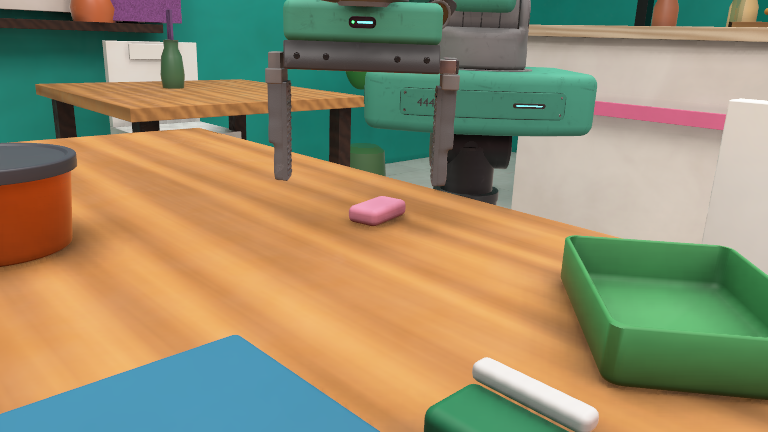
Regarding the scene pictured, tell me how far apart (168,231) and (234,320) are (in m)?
0.166

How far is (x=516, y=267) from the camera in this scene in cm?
40.8

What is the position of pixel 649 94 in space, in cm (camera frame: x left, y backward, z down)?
(-112.9, -258.1, -51.6)

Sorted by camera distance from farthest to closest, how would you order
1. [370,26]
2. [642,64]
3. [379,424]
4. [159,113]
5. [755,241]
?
[642,64], [159,113], [755,241], [370,26], [379,424]

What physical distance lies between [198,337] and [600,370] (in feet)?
0.625

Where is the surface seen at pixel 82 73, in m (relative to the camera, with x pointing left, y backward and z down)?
(1.485, -2.991, -0.702)

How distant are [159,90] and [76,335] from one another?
213.2cm

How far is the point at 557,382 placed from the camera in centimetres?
27.1

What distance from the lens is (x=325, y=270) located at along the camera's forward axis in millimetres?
390

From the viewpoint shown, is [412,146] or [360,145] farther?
[412,146]

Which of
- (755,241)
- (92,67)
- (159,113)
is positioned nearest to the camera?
(755,241)

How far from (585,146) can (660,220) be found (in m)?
0.473

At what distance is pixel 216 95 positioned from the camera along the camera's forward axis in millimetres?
2144

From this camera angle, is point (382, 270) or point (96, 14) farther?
point (96, 14)

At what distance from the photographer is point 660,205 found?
262.7 centimetres

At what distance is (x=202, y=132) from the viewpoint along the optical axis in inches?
35.72

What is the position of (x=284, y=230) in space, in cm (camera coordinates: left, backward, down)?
(7.7, -46.7, 1.1)

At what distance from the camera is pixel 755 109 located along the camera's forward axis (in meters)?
0.687

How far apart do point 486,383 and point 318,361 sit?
0.294 feet

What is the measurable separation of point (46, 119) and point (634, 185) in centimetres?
276.8

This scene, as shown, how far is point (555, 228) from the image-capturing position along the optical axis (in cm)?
49.7

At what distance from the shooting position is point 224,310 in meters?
0.329

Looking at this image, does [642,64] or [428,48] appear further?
[642,64]
